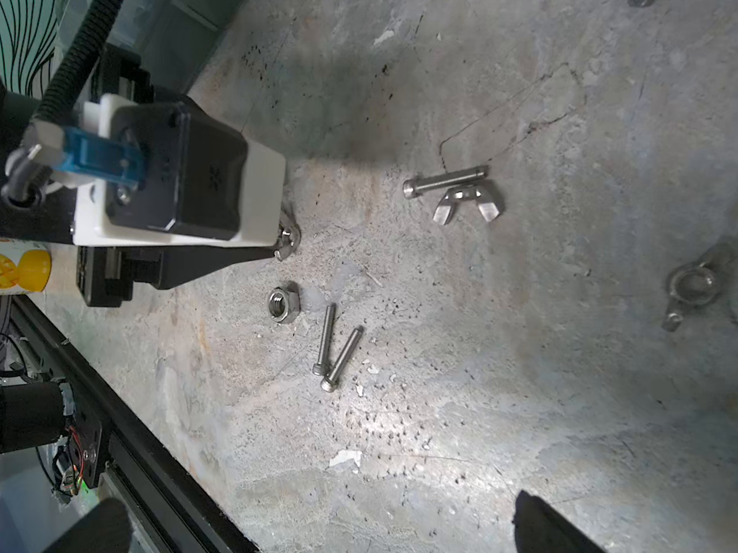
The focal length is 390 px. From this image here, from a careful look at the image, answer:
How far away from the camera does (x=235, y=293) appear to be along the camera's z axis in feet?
0.846

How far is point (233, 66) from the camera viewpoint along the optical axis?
0.279 metres

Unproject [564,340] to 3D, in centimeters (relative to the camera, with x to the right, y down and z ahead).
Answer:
(7.0, 2.3, 15.6)

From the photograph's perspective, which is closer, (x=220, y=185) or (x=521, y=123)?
(x=220, y=185)

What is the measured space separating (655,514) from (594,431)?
2.7 cm

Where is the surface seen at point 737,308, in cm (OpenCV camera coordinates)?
(10.8, 1.0, 13.4)

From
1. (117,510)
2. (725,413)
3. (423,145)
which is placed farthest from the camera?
(423,145)

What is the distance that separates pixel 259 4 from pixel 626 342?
0.927ft

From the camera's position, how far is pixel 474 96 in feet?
0.600

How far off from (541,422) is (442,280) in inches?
2.55

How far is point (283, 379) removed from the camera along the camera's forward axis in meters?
0.228

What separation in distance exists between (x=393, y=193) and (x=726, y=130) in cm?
11.4

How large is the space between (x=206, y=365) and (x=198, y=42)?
22.5 centimetres

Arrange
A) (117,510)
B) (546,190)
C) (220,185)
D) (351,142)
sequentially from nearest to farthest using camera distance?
(117,510)
(220,185)
(546,190)
(351,142)

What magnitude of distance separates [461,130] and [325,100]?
8.7cm

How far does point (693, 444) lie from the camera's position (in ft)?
0.444

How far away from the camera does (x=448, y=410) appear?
0.175 meters

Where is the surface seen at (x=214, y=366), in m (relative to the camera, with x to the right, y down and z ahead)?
(-0.112, 0.061, 0.264)

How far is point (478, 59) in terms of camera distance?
18.4 centimetres

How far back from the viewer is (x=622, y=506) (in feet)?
0.467

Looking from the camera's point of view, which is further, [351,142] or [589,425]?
[351,142]

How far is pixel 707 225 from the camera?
0.458 ft

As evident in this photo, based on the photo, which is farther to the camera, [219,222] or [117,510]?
[219,222]
